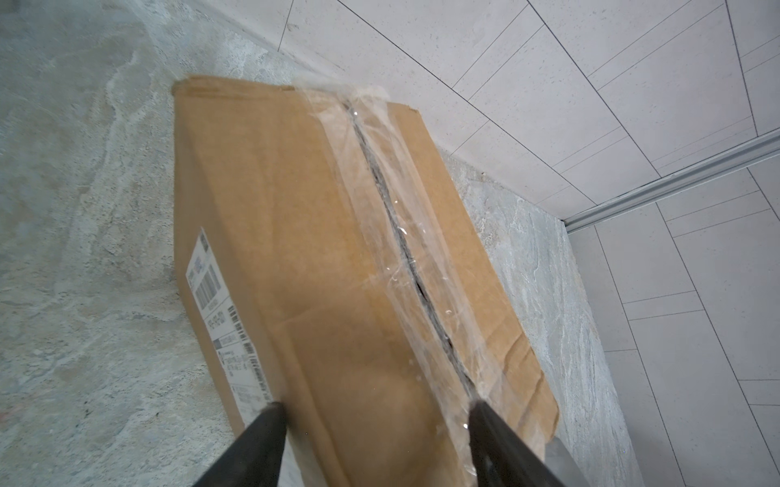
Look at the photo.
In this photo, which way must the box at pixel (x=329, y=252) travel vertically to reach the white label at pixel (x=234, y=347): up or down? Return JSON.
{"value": "down"}

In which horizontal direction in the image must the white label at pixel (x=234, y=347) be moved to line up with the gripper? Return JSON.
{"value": "right"}

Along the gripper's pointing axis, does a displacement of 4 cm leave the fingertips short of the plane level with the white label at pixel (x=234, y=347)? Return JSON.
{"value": false}

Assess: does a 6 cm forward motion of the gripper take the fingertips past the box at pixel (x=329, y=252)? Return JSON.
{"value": true}

